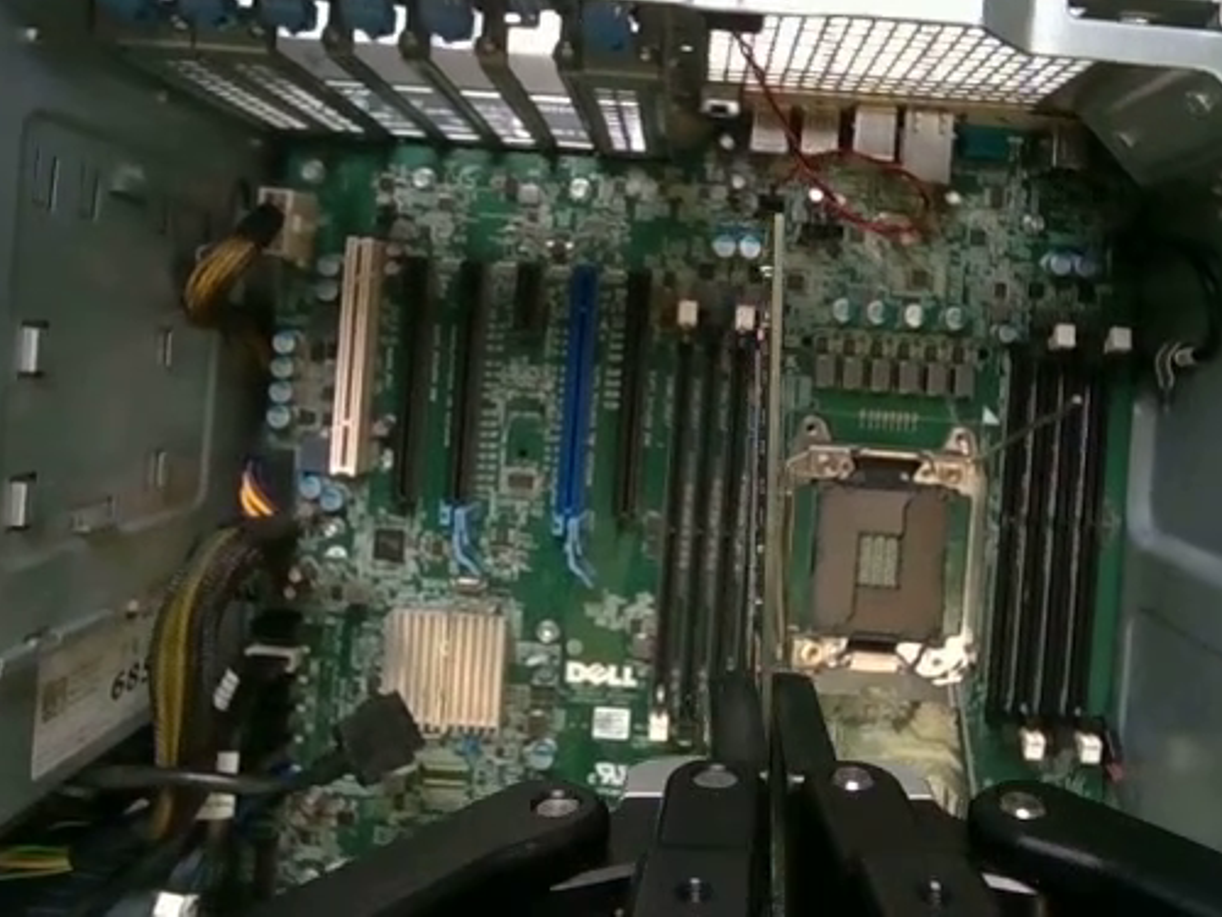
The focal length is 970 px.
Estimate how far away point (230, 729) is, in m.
0.319
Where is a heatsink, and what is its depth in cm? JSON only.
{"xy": [443, 663], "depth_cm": 35.2}
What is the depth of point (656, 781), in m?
0.103
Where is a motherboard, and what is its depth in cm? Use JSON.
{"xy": [516, 551], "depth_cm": 36.0}
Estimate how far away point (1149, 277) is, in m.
0.353
